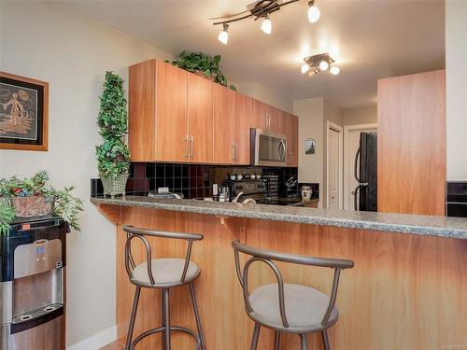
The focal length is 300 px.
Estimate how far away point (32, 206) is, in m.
1.545
